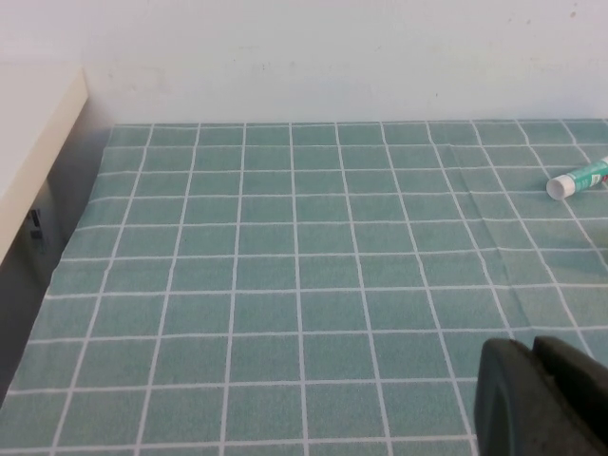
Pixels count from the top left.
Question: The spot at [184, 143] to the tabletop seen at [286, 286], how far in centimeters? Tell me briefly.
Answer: Just about 22.6 cm.

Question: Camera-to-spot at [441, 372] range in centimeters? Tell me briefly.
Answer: About 37.6 cm from the camera.

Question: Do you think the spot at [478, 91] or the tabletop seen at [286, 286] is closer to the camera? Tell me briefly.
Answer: The tabletop seen at [286, 286], it seems.

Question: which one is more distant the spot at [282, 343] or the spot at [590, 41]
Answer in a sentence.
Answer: My answer is the spot at [590, 41].

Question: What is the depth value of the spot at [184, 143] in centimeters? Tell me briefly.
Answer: Approximately 58.3 cm.

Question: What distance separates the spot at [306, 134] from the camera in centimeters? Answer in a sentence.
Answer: I'd say 60.2 cm.

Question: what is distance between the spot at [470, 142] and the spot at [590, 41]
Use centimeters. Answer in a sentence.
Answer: The distance is about 15.4 cm.

